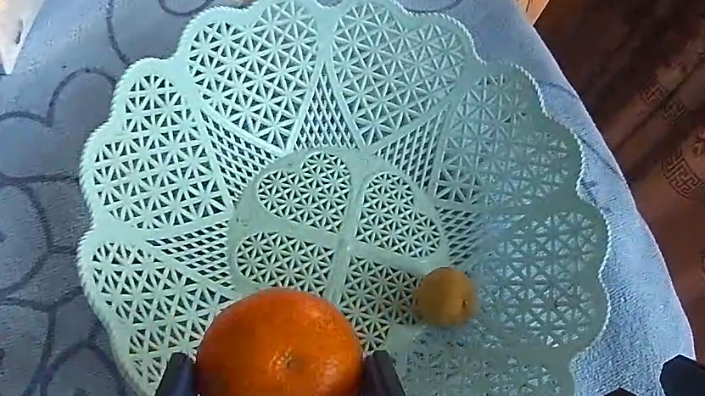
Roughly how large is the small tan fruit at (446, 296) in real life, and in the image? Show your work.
Real size ≈ 2.5 cm
Endpoints: (446, 267), (446, 326)
Apparent size = 326 - 267 = 59 px
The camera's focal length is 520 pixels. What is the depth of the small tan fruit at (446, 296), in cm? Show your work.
Depth = focal length × real size / apparent size = 520 × 2.5 / 59 = 22.0 cm
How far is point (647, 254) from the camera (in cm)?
23.4
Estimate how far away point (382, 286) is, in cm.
23.0
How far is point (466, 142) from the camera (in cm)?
24.6
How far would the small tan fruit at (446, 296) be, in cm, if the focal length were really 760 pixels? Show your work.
Depth = focal length × real size / apparent size = 760 × 2.5 / 59 = 32.2 cm
